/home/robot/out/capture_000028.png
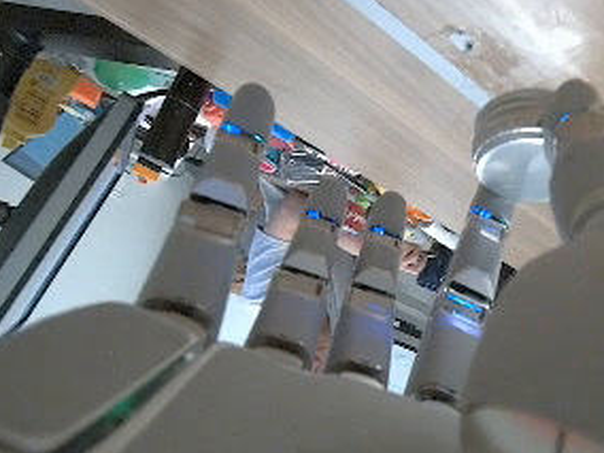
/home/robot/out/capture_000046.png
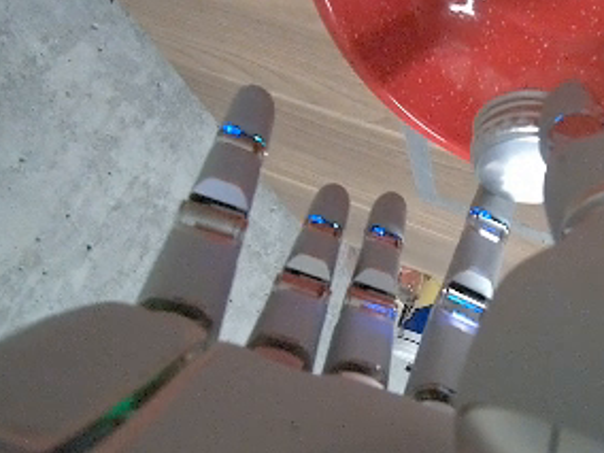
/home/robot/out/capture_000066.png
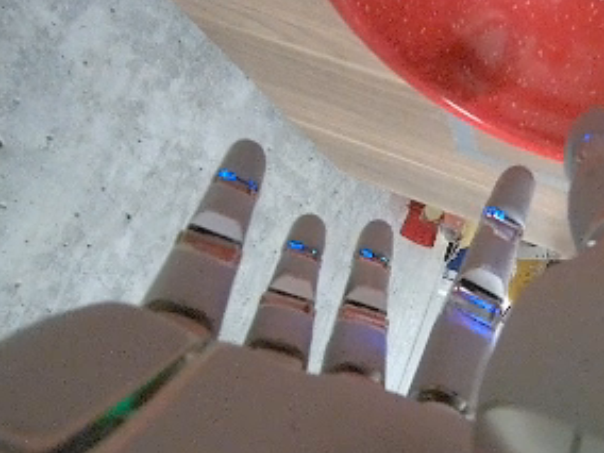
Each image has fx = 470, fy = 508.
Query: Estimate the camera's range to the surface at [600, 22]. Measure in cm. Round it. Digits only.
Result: 16
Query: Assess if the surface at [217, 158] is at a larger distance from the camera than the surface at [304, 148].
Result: No.
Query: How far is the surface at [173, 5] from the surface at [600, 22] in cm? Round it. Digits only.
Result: 34
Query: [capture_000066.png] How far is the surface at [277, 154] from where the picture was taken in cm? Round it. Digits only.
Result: 59
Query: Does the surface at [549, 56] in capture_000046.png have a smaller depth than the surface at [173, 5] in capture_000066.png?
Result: Yes.
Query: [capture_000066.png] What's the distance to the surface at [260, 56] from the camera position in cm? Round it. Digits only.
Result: 42
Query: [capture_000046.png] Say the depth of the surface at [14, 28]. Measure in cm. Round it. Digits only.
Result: 36
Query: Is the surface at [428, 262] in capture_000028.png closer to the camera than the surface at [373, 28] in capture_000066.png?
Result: No.
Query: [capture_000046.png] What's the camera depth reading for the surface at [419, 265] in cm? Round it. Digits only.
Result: 63
